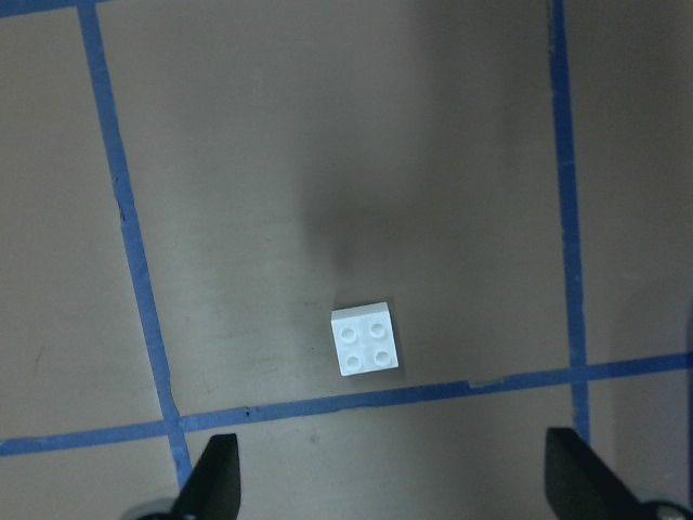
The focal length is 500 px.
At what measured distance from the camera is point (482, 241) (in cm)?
27.8

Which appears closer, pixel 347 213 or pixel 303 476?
pixel 347 213

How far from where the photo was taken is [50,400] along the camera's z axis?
296mm

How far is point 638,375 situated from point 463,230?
5.32 inches

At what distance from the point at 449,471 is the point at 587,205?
0.574 feet

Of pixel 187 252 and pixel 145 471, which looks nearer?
pixel 187 252

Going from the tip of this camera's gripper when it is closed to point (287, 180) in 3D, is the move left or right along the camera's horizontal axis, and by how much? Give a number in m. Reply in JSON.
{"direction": "left", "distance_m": 0.046}

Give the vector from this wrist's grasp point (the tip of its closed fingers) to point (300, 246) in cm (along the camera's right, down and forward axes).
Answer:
(-4.0, -6.6, 11.9)

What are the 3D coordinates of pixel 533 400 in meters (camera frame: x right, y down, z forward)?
(0.108, 0.081, 0.295)

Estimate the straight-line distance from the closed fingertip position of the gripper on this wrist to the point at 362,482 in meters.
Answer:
0.16

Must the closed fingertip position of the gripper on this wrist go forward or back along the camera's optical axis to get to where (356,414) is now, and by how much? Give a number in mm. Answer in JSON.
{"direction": "forward", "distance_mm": 137}

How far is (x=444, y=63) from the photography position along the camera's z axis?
0.26 m

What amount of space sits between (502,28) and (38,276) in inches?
11.24

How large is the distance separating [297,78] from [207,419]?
7.90 inches

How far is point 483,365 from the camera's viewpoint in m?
0.29

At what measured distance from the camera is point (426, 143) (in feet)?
0.88

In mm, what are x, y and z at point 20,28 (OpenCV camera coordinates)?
(-171, -121, 258)

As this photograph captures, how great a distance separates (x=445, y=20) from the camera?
0.26 m

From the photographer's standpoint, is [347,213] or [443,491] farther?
[443,491]

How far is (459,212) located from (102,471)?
0.26 metres

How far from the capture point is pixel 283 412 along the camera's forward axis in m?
0.30

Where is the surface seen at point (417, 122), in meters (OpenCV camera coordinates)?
(0.036, -0.074, 0.267)

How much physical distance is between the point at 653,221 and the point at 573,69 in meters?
0.09

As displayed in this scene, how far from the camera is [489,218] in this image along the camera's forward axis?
27.6 cm

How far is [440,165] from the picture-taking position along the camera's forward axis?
270 mm
